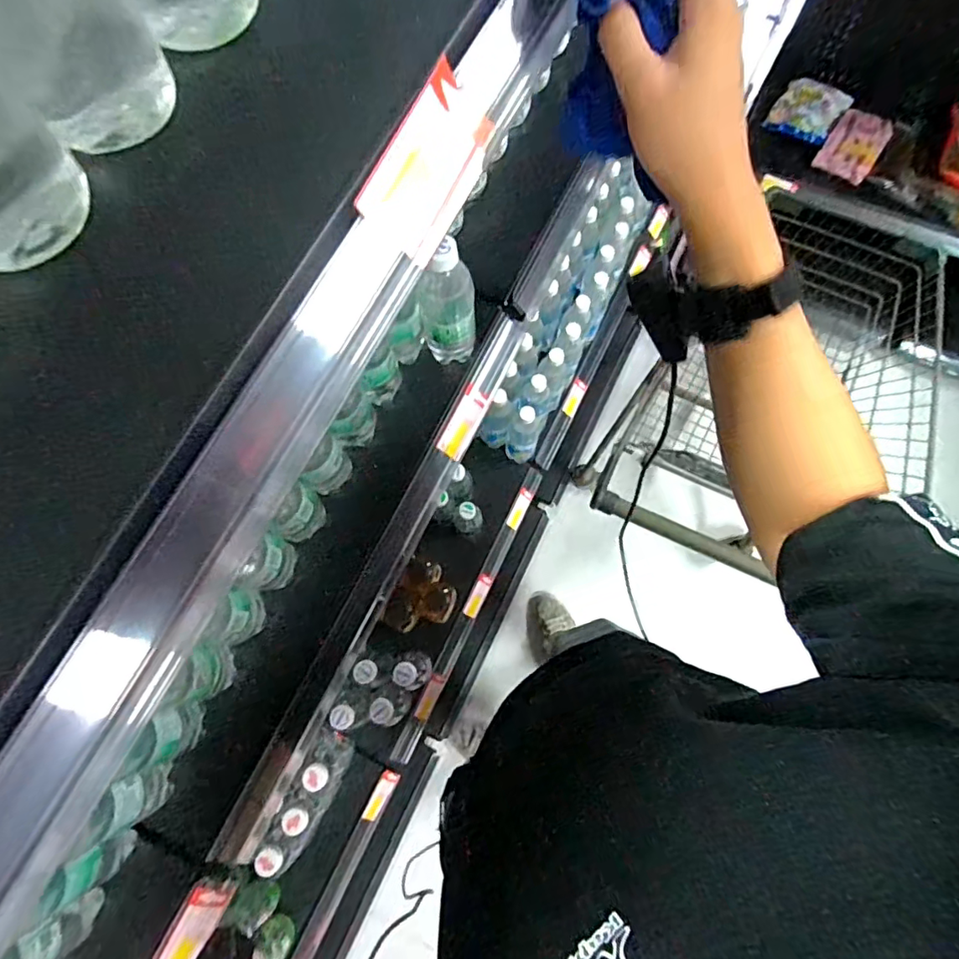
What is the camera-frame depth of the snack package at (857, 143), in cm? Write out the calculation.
Opposite edges: (873, 114), (836, 177)
True span across the view ≈ 19.6 cm
Span in the image = √((873 − 836)² + (177 − 114)²) = 73 px
Focal length ≈ 530 px
Depth = focal length × true span / span in the image = 530 × 19.6 / 73 = 142.3 cm
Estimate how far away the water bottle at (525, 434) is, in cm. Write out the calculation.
Opposite edges: (534, 407), (514, 461)
True span across the view ≈ 12.0 cm
Span in the image = √((534 − 514)² + (461 − 407)²) = 58 px
Depth = focal length × true span / span in the image = 530 × 12.0 / 58 = 109.7 cm
